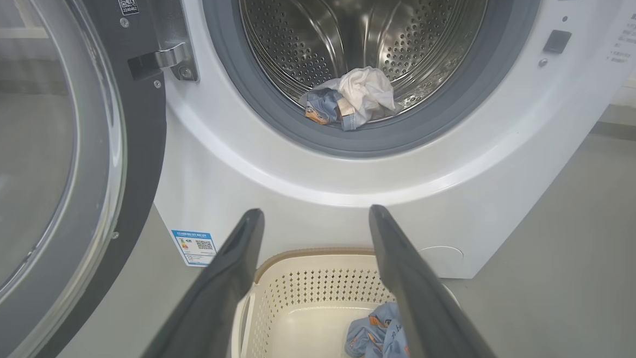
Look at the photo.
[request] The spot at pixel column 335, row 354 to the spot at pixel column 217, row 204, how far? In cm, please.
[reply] approx 31.2 cm
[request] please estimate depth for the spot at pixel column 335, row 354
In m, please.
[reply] It's 0.455 m away.
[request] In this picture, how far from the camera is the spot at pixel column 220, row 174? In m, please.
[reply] It's about 0.370 m away.
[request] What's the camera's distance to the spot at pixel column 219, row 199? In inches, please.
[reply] About 15.8 in.
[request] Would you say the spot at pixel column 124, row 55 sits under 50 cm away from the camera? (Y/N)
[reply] Y
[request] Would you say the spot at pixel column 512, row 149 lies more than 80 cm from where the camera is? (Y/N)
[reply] N
